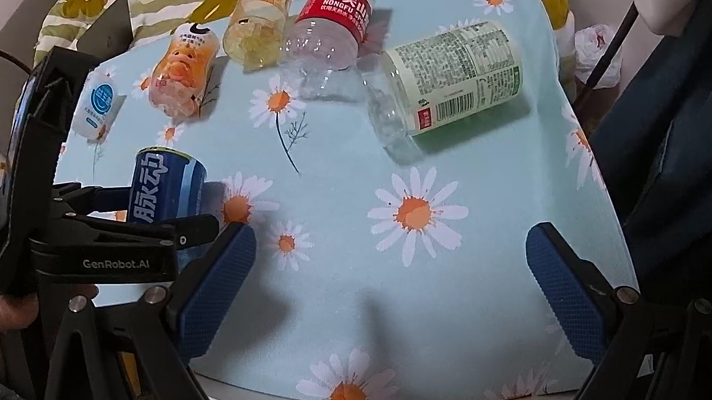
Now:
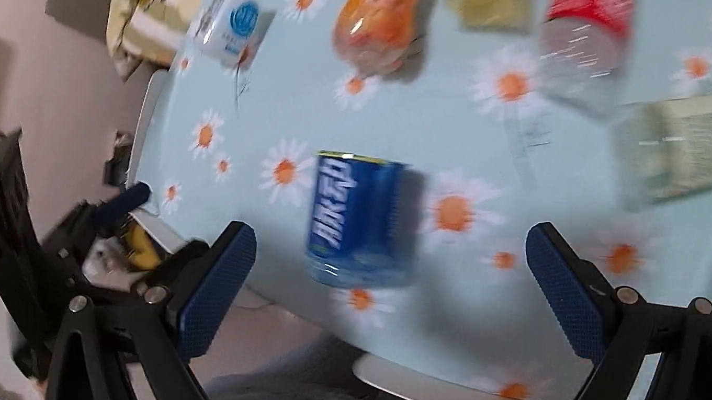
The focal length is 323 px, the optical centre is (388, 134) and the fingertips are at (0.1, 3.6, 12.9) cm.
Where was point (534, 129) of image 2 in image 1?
[298, 124]
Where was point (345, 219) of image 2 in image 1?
[157, 199]
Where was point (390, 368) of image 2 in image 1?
[221, 387]
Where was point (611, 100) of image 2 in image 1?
[360, 82]
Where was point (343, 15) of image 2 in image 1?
[155, 72]
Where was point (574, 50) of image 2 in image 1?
[308, 44]
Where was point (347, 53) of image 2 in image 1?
[158, 103]
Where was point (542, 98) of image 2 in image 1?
[305, 101]
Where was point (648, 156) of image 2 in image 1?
[398, 106]
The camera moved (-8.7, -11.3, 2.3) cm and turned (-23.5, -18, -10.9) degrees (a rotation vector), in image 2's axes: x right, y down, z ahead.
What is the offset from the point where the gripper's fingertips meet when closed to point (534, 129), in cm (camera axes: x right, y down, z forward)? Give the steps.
Same point in image 1: (298, 124)
Lens distortion: small
Corrected for the turn = (298, 124) rotated by (23.5, 18, 10.9) degrees = (416, -25)
Disparity in y = -25 - 129 = -154 px
Pixels from centre = -25 - 134 = -159 px
Depth = (focal length · move down - pixels from centre · move ahead) / disparity = (323 · (-11.3) - (-159) · 2.3) / (-154) = (-3649.9 - (-365.7)) / (-154) = -3284.2 / (-154) = 21.3 cm
Right of the camera ≈ 10.4 cm
Down from the camera ≈ -0.4 cm
Offset = (right, down, depth) - fingertips = (10.4, -0.4, 21.3) - (0.1, 3.6, 12.9) = (10.3, -4.0, 8.4) cm
If I closed now, would that point be between the fingertips? no
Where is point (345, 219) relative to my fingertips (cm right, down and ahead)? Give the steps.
Same point in image 1: (157, 199)
Lens distortion: large, but it mostly cancels out here
Corrected for the turn = (157, 199) rotated by (23.5, 18, 10.9) degrees = (287, 34)
Disparity in y = 34 - 219 = -185 px
Pixels from centre = 34 - 134 = -100 px
Depth = (focal length · move down - pixels from centre · move ahead) / disparity = (323 · (-11.3) - (-100) · 2.3) / (-185) = (-3649.9 - (-230)) / (-185) = -3419.9 / (-185) = 18.5 cm
Right of the camera ≈ -2.6 cm
Down from the camera ≈ 5.0 cm
Offset = (right, down, depth) - fingertips = (-2.6, 5.0, 18.5) - (0.1, 3.6, 12.9) = (-2.7, 1.4, 5.6) cm
If I closed now, would that point be between the fingertips? no
